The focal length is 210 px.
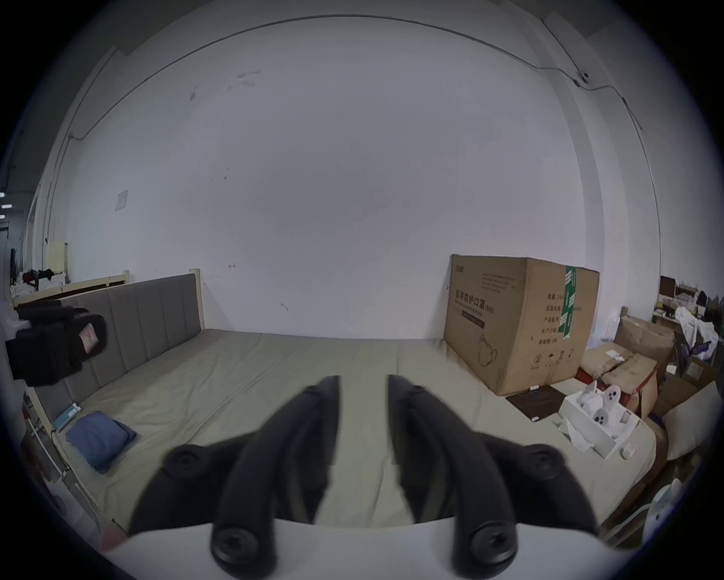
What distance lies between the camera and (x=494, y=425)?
0.46m

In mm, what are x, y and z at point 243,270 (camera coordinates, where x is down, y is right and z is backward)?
(-111, -672, -1099)

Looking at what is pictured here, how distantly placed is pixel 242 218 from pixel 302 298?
579mm

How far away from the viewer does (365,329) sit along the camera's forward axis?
46.33 inches

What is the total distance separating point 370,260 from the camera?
111.9 cm

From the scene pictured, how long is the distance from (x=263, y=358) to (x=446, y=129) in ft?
5.17

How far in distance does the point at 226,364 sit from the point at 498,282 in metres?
1.13

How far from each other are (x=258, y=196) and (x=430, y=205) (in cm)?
95.0

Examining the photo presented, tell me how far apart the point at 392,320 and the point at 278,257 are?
2.346 feet

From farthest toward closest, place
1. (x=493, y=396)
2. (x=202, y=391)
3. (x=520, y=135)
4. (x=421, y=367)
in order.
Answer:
(x=520, y=135)
(x=421, y=367)
(x=493, y=396)
(x=202, y=391)

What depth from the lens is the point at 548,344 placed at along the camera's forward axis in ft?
1.89

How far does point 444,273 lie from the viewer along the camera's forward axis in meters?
1.15

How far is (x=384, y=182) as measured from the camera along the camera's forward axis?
1.05 metres

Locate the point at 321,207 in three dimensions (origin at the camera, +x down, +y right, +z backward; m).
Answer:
(-0.439, -0.215, -1.063)

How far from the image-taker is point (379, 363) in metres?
0.88

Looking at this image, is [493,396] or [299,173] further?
[299,173]

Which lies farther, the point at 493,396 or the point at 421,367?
the point at 421,367

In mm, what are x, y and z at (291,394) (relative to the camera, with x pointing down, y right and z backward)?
(340, -231, -626)

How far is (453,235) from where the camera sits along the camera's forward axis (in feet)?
3.64

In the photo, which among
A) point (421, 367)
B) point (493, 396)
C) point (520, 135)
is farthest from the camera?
point (520, 135)

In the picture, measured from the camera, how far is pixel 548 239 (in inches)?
43.84

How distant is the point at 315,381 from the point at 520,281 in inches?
30.75

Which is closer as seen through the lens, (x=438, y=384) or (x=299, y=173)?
(x=438, y=384)
